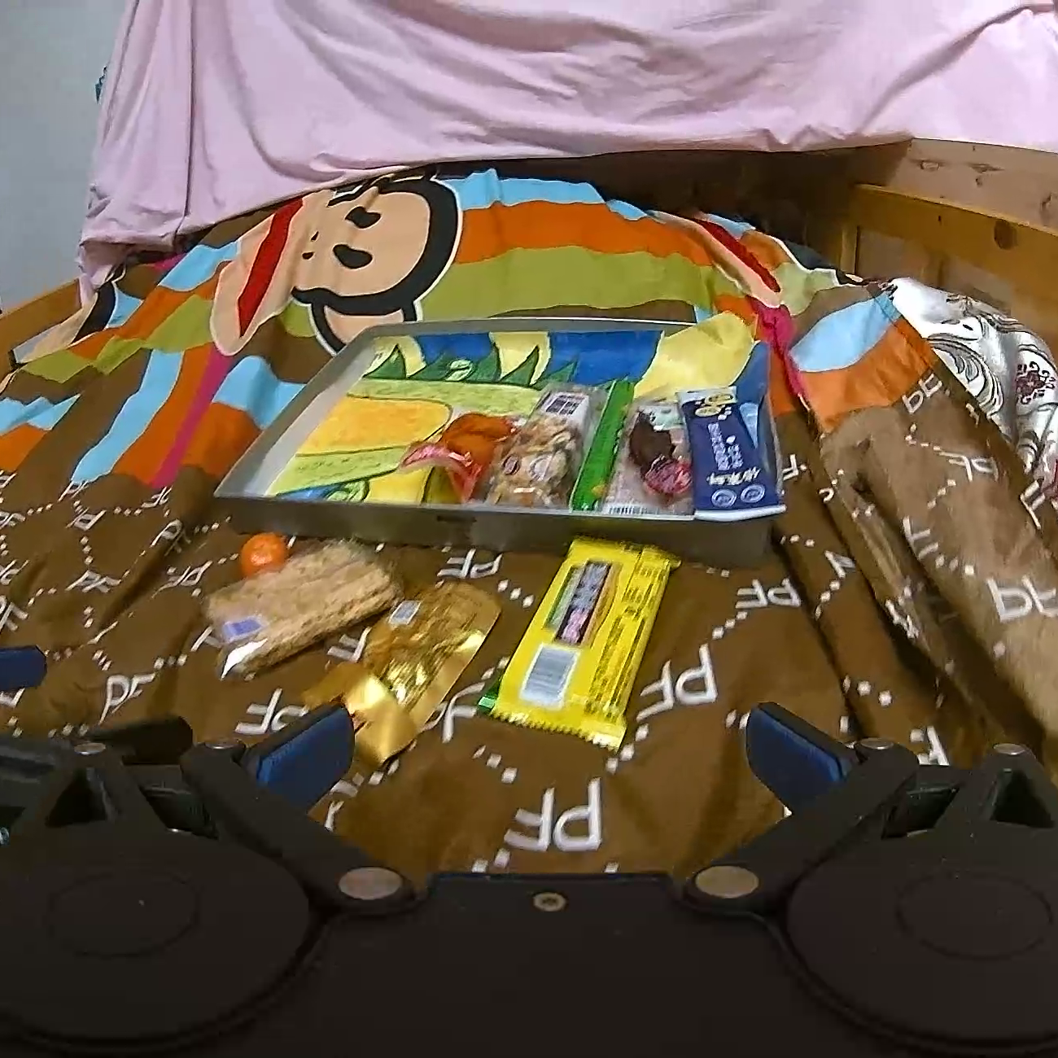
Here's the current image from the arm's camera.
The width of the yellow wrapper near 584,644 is 50 mm.
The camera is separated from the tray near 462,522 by 322 mm.
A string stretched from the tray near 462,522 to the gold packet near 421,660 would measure 89 mm.
